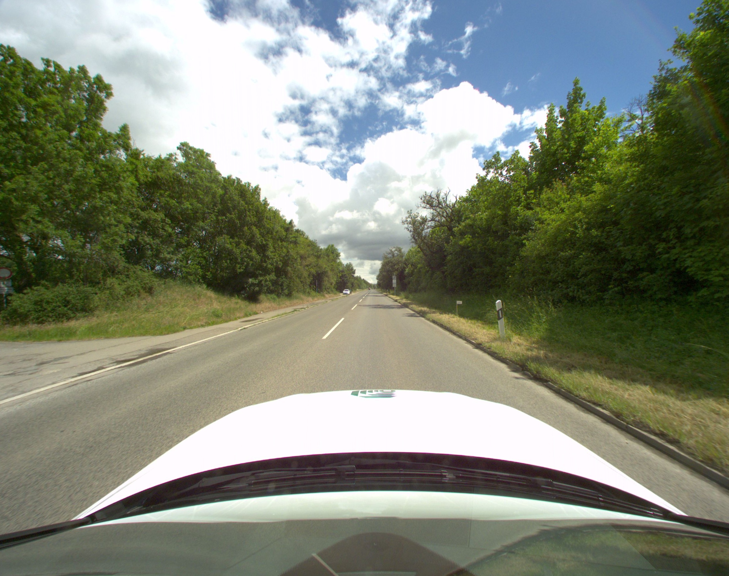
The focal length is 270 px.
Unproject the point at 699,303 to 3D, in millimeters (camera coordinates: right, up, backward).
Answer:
(7604, -401, -6290)

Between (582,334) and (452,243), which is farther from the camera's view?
(452,243)

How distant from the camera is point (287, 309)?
76.4 feet

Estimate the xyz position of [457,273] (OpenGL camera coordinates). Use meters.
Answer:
(6.77, 1.01, -21.08)

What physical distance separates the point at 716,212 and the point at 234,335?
13369 millimetres

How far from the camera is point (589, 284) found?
9053 millimetres

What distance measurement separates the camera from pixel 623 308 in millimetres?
7964

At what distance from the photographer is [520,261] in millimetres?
12905

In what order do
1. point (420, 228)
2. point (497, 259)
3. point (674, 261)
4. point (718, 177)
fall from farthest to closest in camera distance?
1. point (420, 228)
2. point (497, 259)
3. point (674, 261)
4. point (718, 177)

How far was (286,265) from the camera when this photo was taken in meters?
31.3

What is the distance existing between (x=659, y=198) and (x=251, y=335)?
13.1 meters

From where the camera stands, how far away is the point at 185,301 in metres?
15.4

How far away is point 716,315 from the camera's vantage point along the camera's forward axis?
5659mm

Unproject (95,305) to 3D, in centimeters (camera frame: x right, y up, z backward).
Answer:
(-1274, -85, -1269)

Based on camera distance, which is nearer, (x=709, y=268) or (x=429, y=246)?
(x=709, y=268)

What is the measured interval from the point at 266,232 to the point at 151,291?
9.03m

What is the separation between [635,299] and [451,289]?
14.8m

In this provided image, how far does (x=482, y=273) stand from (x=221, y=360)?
16.3 meters

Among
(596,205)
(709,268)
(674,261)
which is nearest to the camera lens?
(709,268)

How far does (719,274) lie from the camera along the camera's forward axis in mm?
5644

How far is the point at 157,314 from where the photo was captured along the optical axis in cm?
1187

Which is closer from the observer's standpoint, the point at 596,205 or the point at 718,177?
the point at 718,177

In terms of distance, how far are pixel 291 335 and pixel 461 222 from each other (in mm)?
13952
